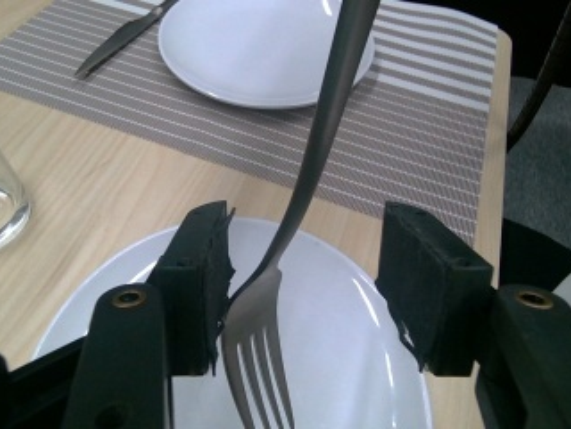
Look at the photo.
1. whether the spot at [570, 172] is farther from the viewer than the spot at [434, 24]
yes
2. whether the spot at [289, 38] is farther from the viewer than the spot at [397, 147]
yes
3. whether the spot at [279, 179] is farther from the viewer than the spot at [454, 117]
no
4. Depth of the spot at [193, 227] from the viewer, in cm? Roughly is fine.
9 cm
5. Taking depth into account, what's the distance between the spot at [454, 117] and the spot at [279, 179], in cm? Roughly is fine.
17 cm
